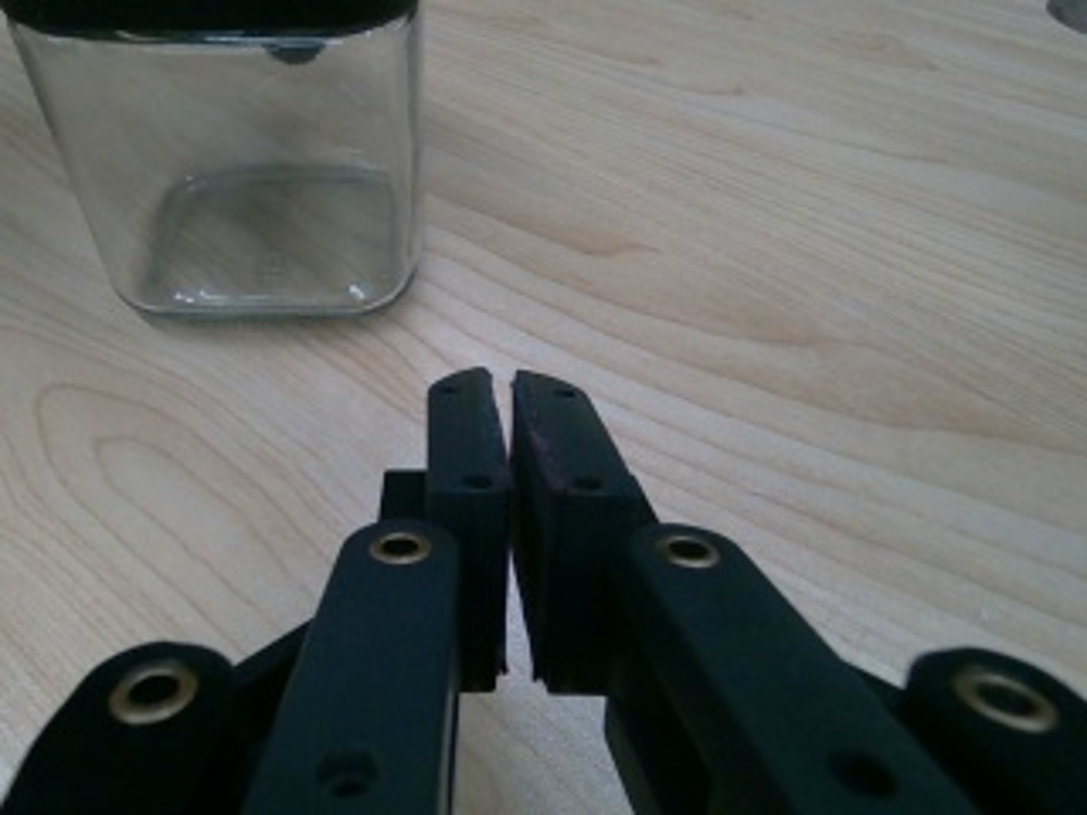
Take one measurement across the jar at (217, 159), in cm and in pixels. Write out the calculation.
Physical size ~ 6.8 cm
Edge pixels: (62, 159), (419, 159)
Size in the image = 419 - 62 = 357 px
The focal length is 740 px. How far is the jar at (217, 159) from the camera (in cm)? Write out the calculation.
Distance from the camera = focal length * physical size / size in the image = 740 * 6.8 / 357 = 14.1 cm
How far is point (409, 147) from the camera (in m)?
0.15
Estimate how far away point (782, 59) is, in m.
0.26
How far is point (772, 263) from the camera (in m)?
0.19
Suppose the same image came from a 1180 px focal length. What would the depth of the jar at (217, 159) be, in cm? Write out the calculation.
Distance from the camera = focal length * physical size / size in the image = 1180 * 6.8 / 357 = 22.5 cm
